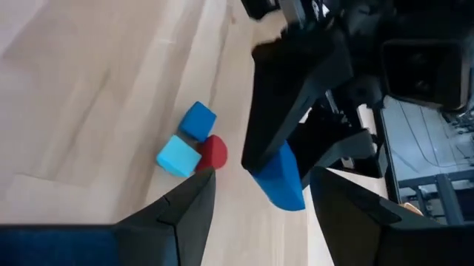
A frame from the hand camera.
If the lens is focused on the blue half-cylinder block at x=277, y=178, should I tell the photographer to turn the focus farther or nearer to sharpen the red block at x=212, y=148? -> farther
Which of the blue half-cylinder block at x=277, y=178 or the red block at x=212, y=148 could the wrist camera touch with a longer straight move? -> the red block
